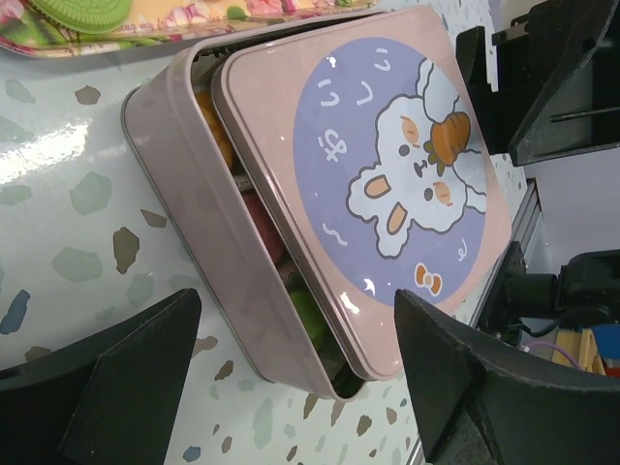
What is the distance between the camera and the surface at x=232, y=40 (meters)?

0.154m.

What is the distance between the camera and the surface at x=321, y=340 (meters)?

0.187m.

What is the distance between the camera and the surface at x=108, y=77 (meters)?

0.168m.

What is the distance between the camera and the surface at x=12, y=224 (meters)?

0.140m.

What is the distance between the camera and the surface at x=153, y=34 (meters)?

0.175m.

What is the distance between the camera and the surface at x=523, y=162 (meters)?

0.219m.

